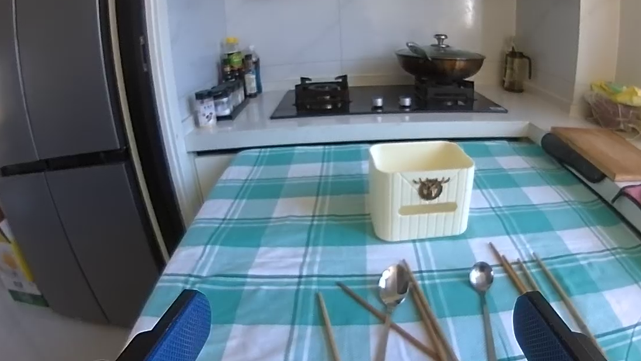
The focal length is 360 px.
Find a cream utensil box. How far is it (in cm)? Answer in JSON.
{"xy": [420, 182], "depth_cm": 53.8}
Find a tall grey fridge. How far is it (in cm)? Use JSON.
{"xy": [85, 203], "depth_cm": 95.8}
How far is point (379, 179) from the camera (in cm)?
54.8
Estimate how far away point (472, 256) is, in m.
0.54
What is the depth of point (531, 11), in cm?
122.9
